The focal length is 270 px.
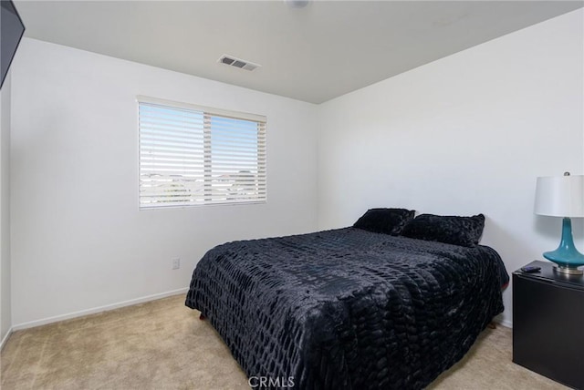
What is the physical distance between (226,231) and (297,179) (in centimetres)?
133

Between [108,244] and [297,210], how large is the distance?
94.9 inches

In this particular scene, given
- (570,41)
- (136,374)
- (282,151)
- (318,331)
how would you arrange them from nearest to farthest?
(318,331), (136,374), (570,41), (282,151)

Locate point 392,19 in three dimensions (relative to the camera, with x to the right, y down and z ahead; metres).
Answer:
(0.78, -1.37, 2.12)

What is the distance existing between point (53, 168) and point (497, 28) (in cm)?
402

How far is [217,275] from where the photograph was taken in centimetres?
208

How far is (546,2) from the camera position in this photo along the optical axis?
1.94 m

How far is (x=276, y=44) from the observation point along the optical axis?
2.44m

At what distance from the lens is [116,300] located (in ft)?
8.93

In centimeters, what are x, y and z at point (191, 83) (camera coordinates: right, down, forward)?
(-117, -129, 314)

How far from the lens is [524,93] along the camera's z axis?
228 cm

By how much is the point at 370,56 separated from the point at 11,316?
3.96 metres

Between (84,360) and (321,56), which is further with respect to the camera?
(321,56)

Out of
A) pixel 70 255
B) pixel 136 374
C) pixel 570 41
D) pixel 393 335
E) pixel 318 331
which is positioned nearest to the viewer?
pixel 318 331

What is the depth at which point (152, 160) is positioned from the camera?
9.64 ft

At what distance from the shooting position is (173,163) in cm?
306

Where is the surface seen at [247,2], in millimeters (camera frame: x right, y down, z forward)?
(-309, -1346, 1896)

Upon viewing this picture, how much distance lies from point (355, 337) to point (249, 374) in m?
0.65

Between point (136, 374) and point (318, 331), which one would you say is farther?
point (136, 374)

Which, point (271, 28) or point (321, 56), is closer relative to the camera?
point (271, 28)

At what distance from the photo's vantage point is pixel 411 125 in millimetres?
3107

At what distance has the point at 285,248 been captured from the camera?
7.57 feet

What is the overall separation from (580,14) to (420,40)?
1.08 metres
